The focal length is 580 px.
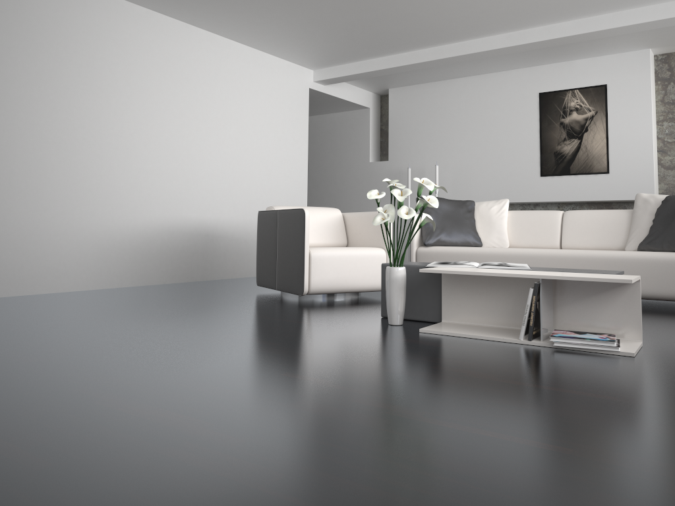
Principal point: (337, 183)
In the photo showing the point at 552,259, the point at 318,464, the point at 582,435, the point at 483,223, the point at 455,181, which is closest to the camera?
the point at 318,464

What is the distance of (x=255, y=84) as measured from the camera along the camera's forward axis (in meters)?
6.40

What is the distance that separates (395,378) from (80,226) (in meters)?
3.53

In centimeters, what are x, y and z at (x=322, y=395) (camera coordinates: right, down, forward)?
(-5, 65, 177)

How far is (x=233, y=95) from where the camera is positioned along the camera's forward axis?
6110mm

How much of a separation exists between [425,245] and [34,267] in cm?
308

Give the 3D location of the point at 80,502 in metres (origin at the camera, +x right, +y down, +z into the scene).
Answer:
(-0.47, 0.59, 1.07)

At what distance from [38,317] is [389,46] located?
4.38 metres

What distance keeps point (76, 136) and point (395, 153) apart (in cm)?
442

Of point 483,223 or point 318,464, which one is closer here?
point 318,464

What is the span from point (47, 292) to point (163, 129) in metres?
1.74

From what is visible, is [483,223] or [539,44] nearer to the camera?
[483,223]

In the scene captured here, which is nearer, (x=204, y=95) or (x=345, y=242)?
(x=345, y=242)

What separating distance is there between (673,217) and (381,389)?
330 cm

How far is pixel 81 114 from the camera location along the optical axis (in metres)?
4.72

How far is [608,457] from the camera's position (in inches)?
51.5

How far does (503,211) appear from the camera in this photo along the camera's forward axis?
204 inches

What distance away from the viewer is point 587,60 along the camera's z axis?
662 centimetres

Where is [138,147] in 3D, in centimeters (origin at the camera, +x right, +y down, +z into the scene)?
(-177, -31, 514)

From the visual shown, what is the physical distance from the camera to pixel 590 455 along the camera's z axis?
132 centimetres

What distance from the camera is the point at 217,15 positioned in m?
5.43

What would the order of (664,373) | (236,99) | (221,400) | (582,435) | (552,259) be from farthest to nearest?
(236,99) → (552,259) → (664,373) → (221,400) → (582,435)

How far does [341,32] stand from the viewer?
586 centimetres
